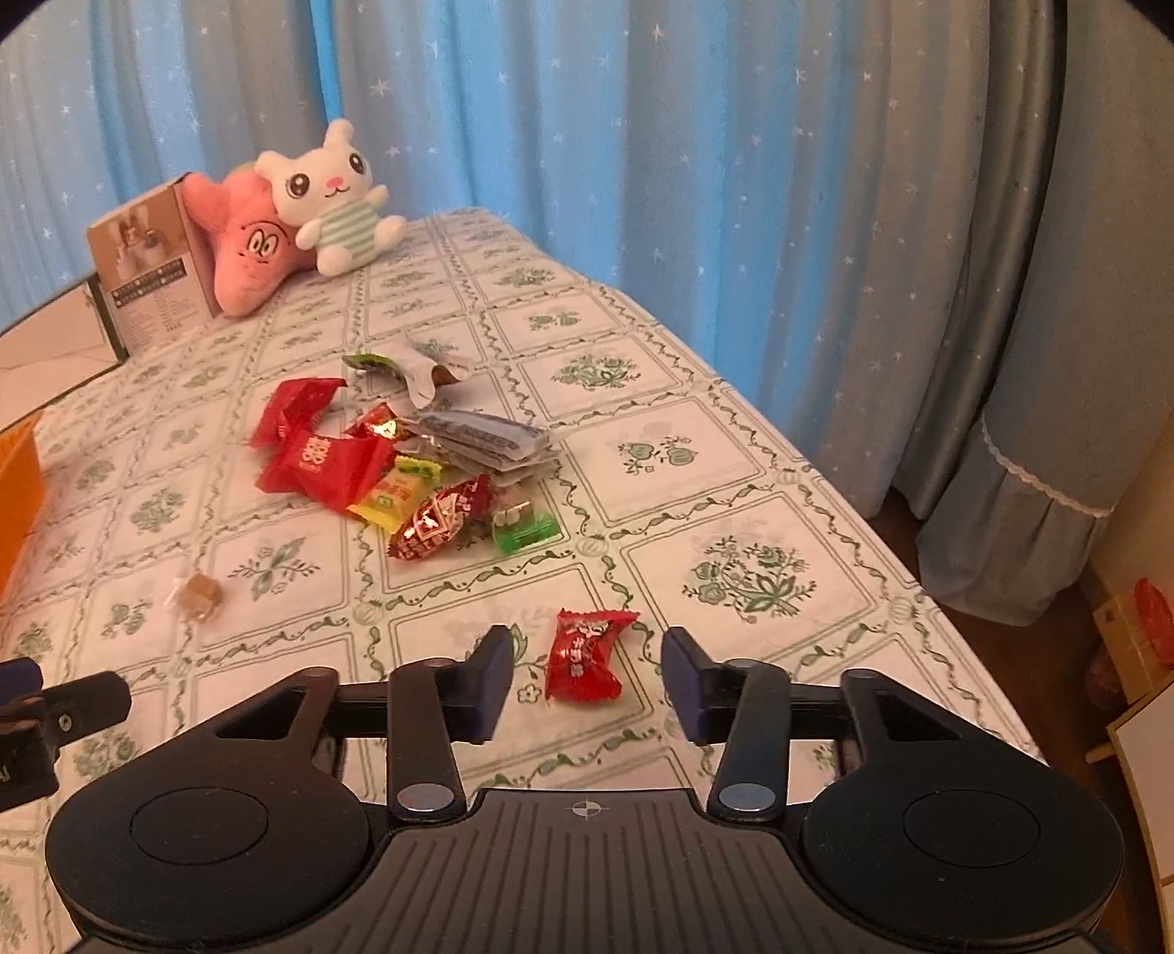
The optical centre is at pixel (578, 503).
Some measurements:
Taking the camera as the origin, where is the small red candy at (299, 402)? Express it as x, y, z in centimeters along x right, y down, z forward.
-17.8, -6.5, 30.5
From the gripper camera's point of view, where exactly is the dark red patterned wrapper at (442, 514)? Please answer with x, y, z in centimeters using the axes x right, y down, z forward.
-6.2, 0.3, 23.3
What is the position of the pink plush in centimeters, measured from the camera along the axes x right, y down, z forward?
-38.1, -29.7, 49.8
